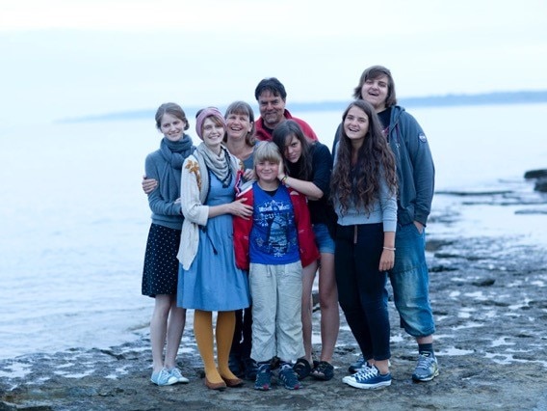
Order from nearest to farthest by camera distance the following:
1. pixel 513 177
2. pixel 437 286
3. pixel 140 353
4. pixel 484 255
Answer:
1. pixel 140 353
2. pixel 437 286
3. pixel 484 255
4. pixel 513 177

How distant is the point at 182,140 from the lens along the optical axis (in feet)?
22.4

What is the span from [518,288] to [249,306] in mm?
5053

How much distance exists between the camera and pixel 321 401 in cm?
640

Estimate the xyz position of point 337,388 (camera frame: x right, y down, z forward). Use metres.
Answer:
(0.45, 1.30, 6.73)

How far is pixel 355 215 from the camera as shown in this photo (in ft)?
21.5

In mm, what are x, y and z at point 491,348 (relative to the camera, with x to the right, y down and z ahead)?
(1814, 1190, 7894)

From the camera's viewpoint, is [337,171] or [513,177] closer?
[337,171]

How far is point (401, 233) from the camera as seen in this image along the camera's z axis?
6.67m

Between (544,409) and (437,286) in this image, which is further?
(437,286)

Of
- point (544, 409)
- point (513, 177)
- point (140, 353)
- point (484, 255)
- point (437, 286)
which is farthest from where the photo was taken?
point (513, 177)

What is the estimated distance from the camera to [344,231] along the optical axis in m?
6.62

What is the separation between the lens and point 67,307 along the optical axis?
12437mm

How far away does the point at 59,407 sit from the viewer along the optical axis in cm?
652

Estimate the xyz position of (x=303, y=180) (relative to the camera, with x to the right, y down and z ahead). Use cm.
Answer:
(22, -17, 673)

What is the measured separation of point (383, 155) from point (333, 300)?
3.87 ft

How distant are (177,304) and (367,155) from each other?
1725 millimetres

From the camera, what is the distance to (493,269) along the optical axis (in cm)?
1252

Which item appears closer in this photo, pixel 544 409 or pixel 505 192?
pixel 544 409

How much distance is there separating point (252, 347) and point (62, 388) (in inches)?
58.4

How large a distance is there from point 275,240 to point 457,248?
8.65 metres

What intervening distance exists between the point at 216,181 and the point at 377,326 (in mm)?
1524

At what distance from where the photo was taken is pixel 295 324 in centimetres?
676
